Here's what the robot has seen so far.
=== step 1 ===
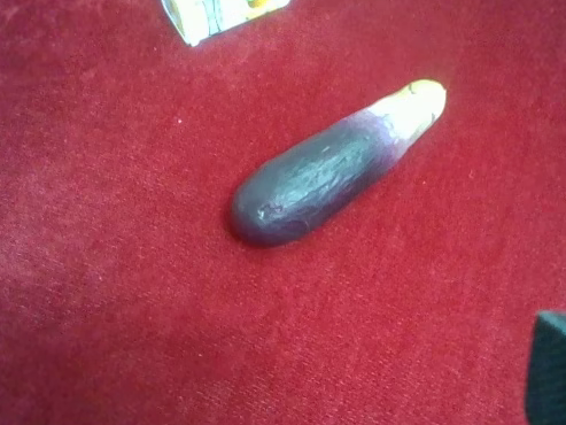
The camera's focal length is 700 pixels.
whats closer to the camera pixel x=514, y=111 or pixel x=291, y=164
Pixel x=291, y=164.
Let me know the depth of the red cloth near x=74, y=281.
Around 384 millimeters.
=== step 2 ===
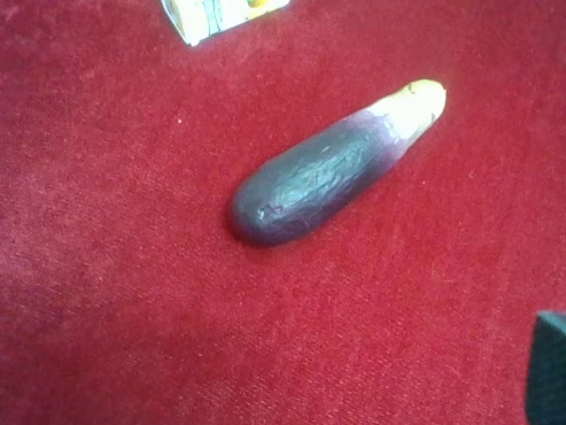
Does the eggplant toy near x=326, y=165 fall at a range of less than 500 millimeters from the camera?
Yes.
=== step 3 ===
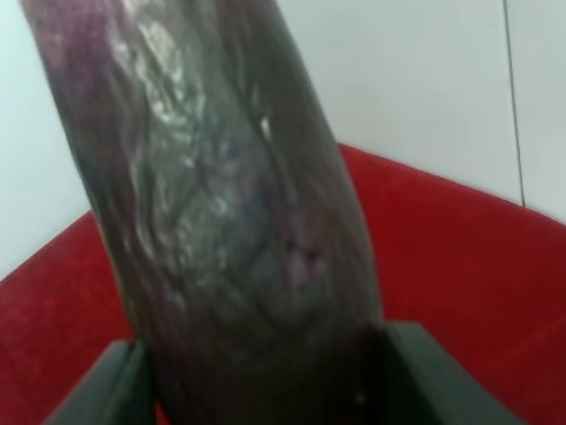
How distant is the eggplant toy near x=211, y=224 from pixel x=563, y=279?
Around 429 millimeters.
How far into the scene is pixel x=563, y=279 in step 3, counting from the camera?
Around 471 millimeters.
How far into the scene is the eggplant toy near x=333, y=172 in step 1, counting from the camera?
Around 366 millimeters.
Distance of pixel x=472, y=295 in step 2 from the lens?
Around 370 millimeters.
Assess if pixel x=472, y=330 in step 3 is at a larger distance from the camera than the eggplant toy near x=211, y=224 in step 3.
Yes.
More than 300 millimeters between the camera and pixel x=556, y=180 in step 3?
Yes.
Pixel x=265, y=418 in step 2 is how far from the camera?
Around 345 millimeters.
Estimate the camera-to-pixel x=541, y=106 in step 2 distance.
Around 429 millimeters.
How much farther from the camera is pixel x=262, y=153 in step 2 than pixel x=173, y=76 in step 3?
329 millimeters.
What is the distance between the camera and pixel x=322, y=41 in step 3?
Around 633 millimeters.
